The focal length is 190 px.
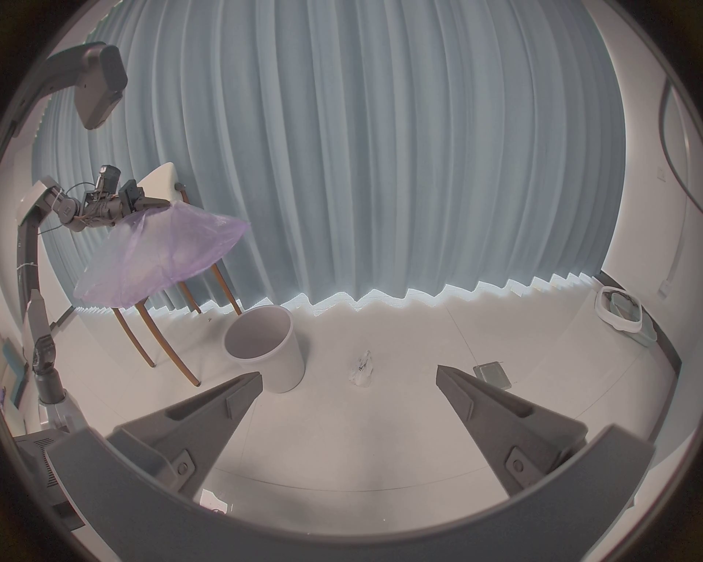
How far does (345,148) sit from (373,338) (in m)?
0.73

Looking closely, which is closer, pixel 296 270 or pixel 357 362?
pixel 357 362

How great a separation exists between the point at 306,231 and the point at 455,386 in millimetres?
766

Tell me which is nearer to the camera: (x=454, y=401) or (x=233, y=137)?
(x=454, y=401)

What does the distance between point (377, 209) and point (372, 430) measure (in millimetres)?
772

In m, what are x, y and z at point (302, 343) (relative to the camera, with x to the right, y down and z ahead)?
(-0.201, 0.258, 0.753)

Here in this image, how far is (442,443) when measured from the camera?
15.50 inches

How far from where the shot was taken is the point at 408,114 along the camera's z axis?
51.1 cm

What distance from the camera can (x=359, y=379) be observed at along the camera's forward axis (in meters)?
0.58

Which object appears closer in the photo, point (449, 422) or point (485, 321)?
point (449, 422)

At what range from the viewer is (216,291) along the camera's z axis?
0.94 meters

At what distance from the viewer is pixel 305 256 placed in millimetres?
796

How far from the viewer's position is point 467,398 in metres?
0.07

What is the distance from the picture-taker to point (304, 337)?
2.571 feet

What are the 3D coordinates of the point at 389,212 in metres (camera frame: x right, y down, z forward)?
(0.153, -0.278, 0.735)

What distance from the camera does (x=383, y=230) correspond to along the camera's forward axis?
2.608ft

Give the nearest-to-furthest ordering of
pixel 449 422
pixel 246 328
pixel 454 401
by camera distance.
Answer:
pixel 454 401
pixel 449 422
pixel 246 328

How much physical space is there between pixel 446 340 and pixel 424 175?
0.65m

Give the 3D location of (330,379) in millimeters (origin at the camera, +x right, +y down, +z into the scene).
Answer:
(-71, 337, 607)

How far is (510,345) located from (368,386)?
2.014ft

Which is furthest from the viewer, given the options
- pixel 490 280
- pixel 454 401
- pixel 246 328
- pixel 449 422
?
pixel 490 280

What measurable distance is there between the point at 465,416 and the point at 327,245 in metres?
0.83

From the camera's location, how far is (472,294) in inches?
36.30
